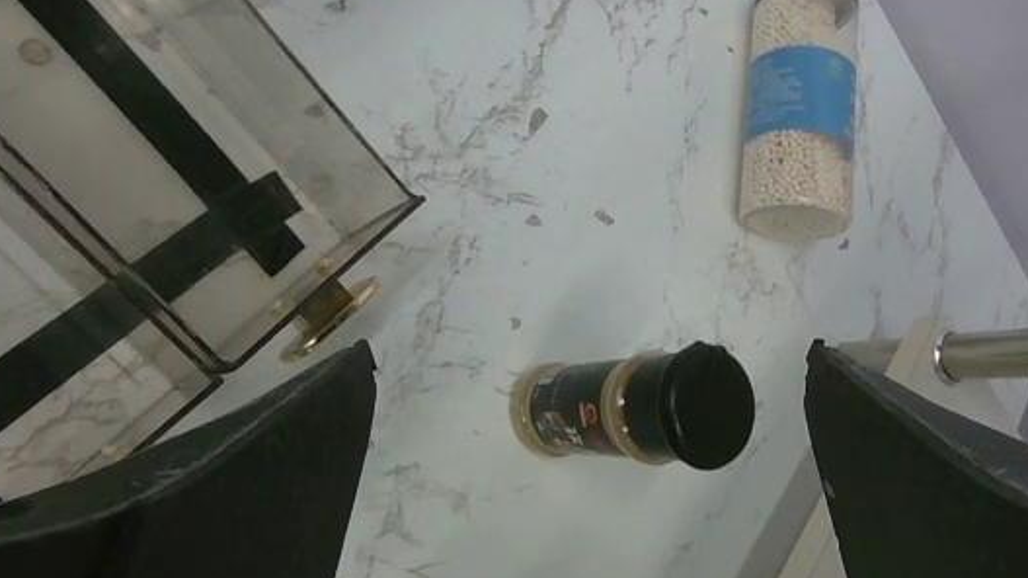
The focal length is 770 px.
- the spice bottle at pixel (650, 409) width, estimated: 0.03 metres
